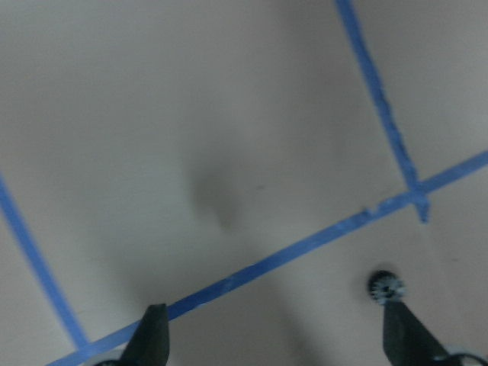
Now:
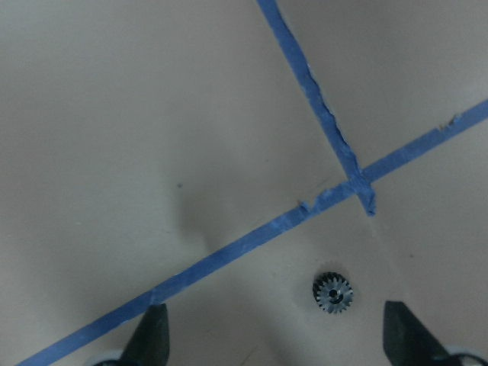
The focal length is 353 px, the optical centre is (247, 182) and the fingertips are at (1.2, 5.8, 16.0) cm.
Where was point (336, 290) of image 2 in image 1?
[388, 287]
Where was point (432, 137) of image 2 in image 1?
[483, 158]
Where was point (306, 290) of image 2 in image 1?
[362, 285]
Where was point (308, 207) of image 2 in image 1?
[370, 212]
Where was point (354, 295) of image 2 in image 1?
[404, 291]
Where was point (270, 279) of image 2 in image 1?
[330, 274]
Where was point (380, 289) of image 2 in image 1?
[426, 287]
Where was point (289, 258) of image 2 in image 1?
[349, 256]
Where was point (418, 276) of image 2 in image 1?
[460, 278]
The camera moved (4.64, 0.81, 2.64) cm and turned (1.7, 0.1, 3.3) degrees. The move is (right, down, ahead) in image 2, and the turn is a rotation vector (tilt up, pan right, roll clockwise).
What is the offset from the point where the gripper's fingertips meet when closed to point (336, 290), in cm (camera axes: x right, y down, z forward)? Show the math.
Match in image 1: (388, 287)
Lens distortion: small
Without the rotation = (388, 287) rotated by (-1.7, -0.1, -3.3) degrees = (395, 290)
Disparity in x = 395 - 336 = 59 px
Pixels from centre = 395 - 247 = 148 px
Depth = (focal length × move right - pixels from centre × move ahead) / disparity = (353 × 4.64 - 148 × 2.64) / 59 = (1637.92 - 390.72) / 59 = 1247.2 / 59 = 21.1 cm
Right of the camera = (x - centre x) × depth / focal length = (336 - 247) × 21.1 / 353 = 5.3 cm
Down from the camera = (y - centre y) × depth / focal length = (290 - 182) × 21.1 / 353 = 6.5 cm
From the fingertips = (right, down, depth) - fingertips = (5.3, 6.5, 21.1) - (1.2, 5.8, 16.0) = (4.1, 0.7, 5.1) cm
Between the fingers? no
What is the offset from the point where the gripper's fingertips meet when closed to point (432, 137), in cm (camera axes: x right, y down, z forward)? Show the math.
Match in image 1: (483, 158)
Lens distortion: small
Without the rotation = (483, 158) rotated by (-1.7, -0.1, -3.3) degrees = (480, 155)
Disparity in x = 480 - 432 = 48 px
Pixels from centre = 480 - 247 = 233 px
Depth = (focal length × move right - pixels from centre × move ahead) / disparity = (353 × 4.64 - 233 × 2.64) / 48 = (1637.92 - 615.12) / 48 = 1022.8 / 48 = 21.3 cm
Right of the camera = (x - centre x) × depth / focal length = (432 - 247) × 21.3 / 353 = 11.2 cm
Down from the camera = (y - centre y) × depth / focal length = (137 - 182) × 21.3 / 353 = -2.7 cm
From the fingertips = (right, down, depth) - fingertips = (11.2, -2.7, 21.3) - (1.2, 5.8, 16.0) = (10.0, -8.5, 5.3) cm
Between the fingers? no
